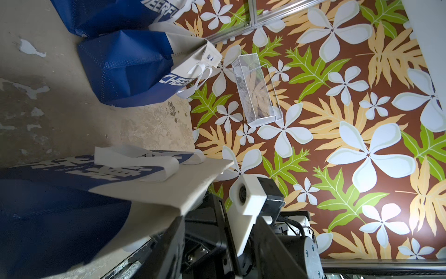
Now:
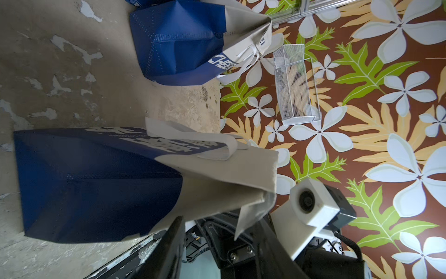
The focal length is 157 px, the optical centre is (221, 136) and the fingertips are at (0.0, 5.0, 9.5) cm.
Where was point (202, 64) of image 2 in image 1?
[154, 84]
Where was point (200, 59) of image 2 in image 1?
[152, 80]
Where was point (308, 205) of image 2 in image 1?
[244, 198]
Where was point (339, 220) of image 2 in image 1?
[270, 206]
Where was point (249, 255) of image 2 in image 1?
[203, 253]
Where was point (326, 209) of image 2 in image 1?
[254, 198]
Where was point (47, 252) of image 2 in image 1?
out of view
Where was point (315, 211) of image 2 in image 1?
[246, 202]
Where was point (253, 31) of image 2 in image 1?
[195, 52]
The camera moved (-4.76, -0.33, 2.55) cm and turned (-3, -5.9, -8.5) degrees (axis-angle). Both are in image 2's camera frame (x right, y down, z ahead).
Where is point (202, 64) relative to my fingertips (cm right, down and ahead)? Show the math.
Same point in image 1: (154, 84)
Lens distortion: small
Corrected for the turn = (154, 84) rotated by (3, 5.9, 8.5) degrees = (180, 69)
Shift in x = 180 - 202 = -22 px
Pixels from centre = 180 - 221 = -41 px
Depth = (focal length * move right - pixels from centre * move ahead) / shift = (157 * (-4.76) - (-41) * 2.55) / (-22) = (-747.32 - (-104.55)) / (-22) = -642.77 / (-22) = 29.2 cm
Right of the camera: about -3.4 cm
Down from the camera: about -12.6 cm
From the fingertips = (right, down, depth) - fingertips = (-3.4, -12.6, 29.2) - (0.0, 5.0, 9.5) = (-3.4, -17.6, 19.7) cm
If I closed now, would that point be between the fingertips? no
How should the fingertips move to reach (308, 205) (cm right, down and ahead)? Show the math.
Same point in image 1: (244, 198)
Lens distortion: small
Corrected for the turn = (244, 198) rotated by (3, 5.9, 8.5) degrees = (251, 194)
Shift in x = 251 - 308 = -57 px
Pixels from centre = 251 - 221 = 30 px
Depth = (focal length * move right - pixels from centre * move ahead) / shift = (157 * (-4.76) - 30 * 2.55) / (-57) = (-747.32 - 76.5) / (-57) = -823.82 / (-57) = 14.5 cm
Right of the camera: about 8.1 cm
Down from the camera: about 6.0 cm
From the fingertips = (right, down, depth) - fingertips = (8.1, 6.0, 14.5) - (0.0, 5.0, 9.5) = (8.1, 1.0, 5.0) cm
If I closed now, would that point be between the fingertips? no
